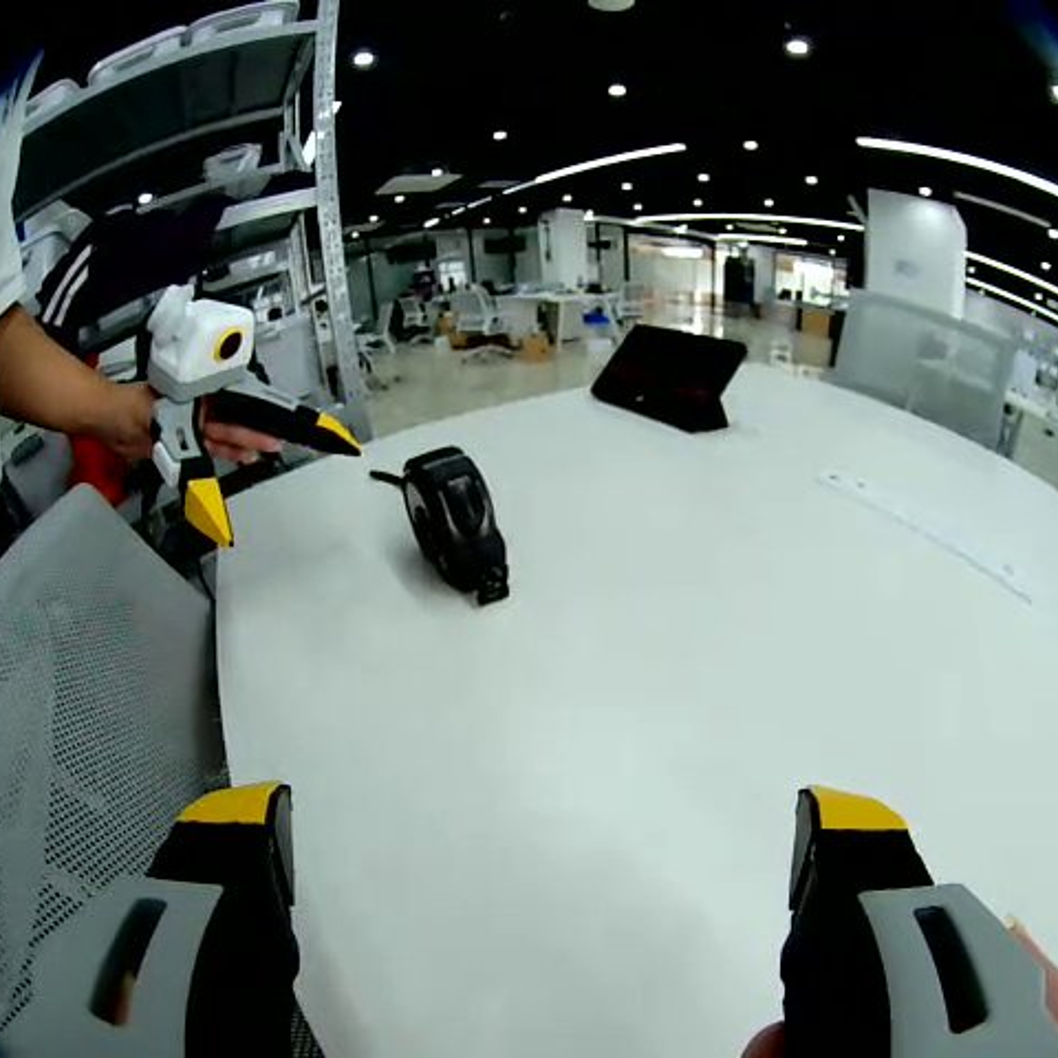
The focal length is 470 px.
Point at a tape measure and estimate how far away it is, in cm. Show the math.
Position in the image: (457, 516)
Endpoints: (414, 457), (506, 597)
Size in the image = √((506 - 414)² + (597 - 457)²) = 168 px
True size ≈ 11.1 cm
Depth = focal length · true size / size in the image = 470 · 11.1 / 168 = 31.1 cm
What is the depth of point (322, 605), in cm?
30.9
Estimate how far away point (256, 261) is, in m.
1.516
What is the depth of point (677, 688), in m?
0.235
